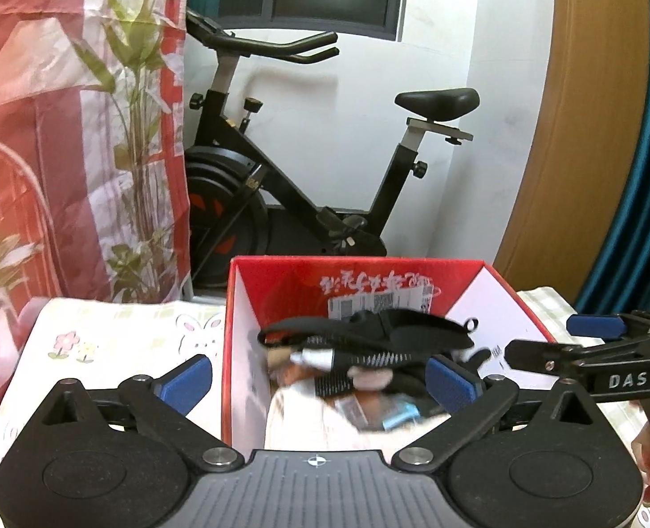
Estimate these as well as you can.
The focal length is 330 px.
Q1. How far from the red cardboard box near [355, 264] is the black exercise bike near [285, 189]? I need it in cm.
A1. They're about 70.3 centimeters apart.

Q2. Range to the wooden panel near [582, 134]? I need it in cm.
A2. Its depth is about 53.4 centimeters.

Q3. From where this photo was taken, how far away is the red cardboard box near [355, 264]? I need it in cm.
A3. It's roughly 35.2 centimeters from the lens.

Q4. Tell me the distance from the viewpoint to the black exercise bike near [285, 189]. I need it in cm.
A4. About 99.9 centimeters from the camera.

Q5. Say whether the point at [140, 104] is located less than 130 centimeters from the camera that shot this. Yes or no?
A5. yes

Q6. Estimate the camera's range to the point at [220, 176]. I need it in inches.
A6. Maybe 37.5 inches.

